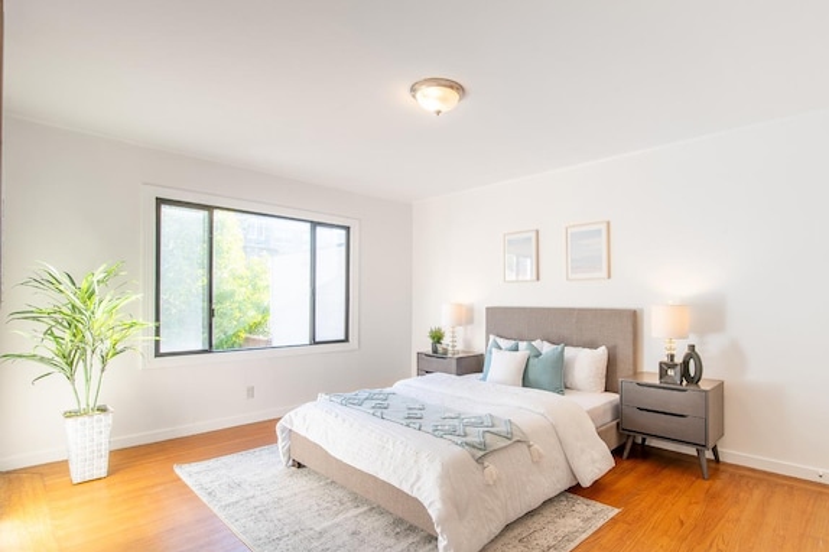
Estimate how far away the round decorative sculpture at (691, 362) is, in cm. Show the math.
Edges: (690, 343), (692, 385)
True span ≈ 31.4 cm
Span in the image = √((692 − 690)² + (385 − 343)²) = 42 px
Focal length ≈ 450 px
Distance = focal length × true span / span in the image = 450 × 31.4 / 42 = 336.4 cm
